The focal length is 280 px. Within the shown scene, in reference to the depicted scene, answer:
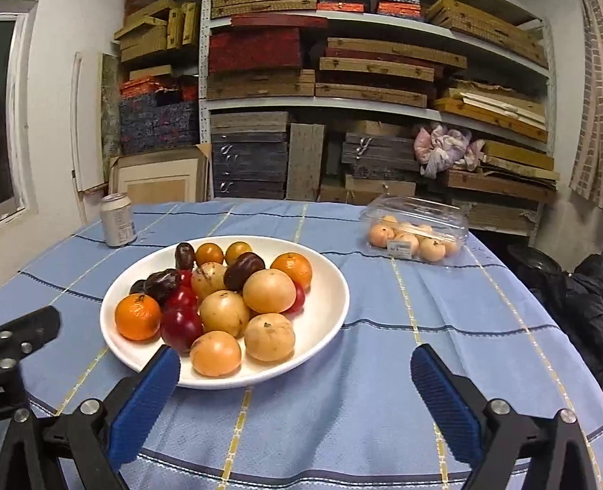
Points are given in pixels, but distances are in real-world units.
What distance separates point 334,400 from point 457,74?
175.3 cm

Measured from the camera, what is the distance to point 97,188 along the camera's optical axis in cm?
129.9

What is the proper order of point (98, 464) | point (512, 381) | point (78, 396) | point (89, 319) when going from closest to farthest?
point (98, 464)
point (78, 396)
point (512, 381)
point (89, 319)

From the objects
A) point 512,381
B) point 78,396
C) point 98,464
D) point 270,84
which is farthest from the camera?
point 270,84

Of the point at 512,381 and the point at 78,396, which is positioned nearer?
the point at 78,396

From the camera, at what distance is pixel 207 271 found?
0.915 ft

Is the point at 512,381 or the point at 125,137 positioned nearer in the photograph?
the point at 512,381

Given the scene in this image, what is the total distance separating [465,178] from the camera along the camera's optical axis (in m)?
1.14

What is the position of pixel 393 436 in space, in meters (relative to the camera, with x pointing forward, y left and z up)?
(0.164, -0.069, -0.138)

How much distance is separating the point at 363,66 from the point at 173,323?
4.332 ft

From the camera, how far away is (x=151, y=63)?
52.10 inches

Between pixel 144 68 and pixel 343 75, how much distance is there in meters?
1.26

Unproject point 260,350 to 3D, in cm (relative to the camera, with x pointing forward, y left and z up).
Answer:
(20.9, 3.2, -8.2)

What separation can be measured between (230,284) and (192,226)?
323mm

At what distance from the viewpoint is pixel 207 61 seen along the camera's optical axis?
3.782ft

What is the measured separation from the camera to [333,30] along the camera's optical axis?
114.9cm

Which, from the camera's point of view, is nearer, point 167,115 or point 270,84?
point 270,84

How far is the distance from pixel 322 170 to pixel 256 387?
1.34 meters

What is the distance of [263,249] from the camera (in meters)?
0.39

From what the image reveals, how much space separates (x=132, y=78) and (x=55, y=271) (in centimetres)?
155.1

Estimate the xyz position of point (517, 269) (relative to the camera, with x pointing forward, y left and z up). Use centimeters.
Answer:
(111.2, -108.9, -9.5)

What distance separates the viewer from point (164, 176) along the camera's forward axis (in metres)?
1.32

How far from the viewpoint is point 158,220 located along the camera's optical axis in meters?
0.57
